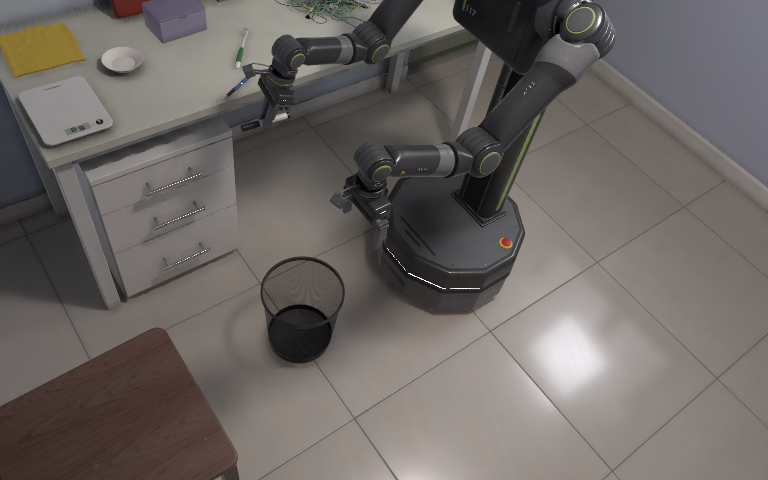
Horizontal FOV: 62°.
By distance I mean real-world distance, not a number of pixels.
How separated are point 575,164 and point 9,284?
7.672ft

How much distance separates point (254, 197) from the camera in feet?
8.326

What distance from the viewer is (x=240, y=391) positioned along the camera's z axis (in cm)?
204.3

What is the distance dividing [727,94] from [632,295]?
1.086m

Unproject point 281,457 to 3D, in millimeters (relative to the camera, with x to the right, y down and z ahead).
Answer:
(-312, 662, 1935)

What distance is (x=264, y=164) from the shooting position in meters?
2.653

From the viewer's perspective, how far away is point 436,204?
230.0cm

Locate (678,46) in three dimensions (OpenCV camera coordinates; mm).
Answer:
(1361, -894, 2938)

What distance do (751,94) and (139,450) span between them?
2.752 meters

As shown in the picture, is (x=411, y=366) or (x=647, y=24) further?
(x=647, y=24)

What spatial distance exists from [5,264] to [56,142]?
87.7cm

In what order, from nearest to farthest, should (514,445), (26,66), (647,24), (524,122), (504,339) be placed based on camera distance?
(524,122), (26,66), (514,445), (504,339), (647,24)

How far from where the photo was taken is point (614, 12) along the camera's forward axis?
3.134 m

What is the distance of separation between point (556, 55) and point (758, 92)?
1.859m

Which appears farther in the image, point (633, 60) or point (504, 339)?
point (633, 60)

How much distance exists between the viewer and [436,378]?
85.40 inches

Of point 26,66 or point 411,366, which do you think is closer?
point 26,66

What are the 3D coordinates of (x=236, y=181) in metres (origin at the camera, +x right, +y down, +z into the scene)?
(-0.598, -0.237, 2.575)

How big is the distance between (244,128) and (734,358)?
6.492 ft

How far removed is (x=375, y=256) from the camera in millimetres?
2445

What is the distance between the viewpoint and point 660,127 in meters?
3.171

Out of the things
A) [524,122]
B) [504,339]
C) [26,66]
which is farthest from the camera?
[504,339]

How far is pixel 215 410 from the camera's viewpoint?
199.4 cm
